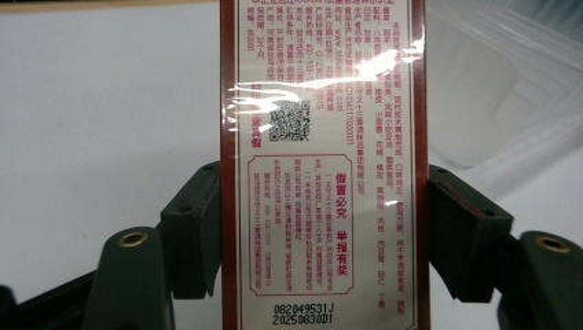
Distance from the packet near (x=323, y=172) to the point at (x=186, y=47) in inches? 10.7 inches
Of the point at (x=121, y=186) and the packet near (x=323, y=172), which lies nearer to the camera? the packet near (x=323, y=172)
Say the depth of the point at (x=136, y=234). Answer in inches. 2.6 inches
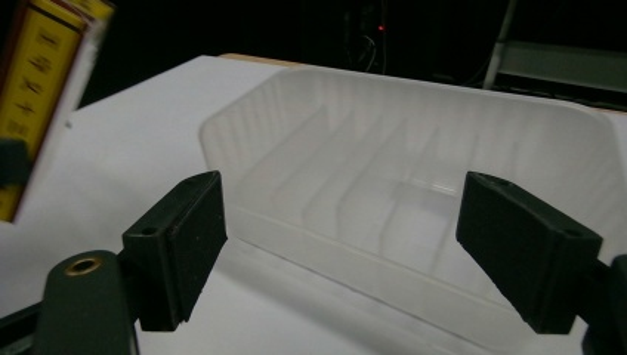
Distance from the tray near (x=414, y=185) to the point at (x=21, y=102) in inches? 10.2 inches
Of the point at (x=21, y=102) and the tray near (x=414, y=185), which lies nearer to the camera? the point at (x=21, y=102)
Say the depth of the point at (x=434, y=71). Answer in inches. 63.7 inches
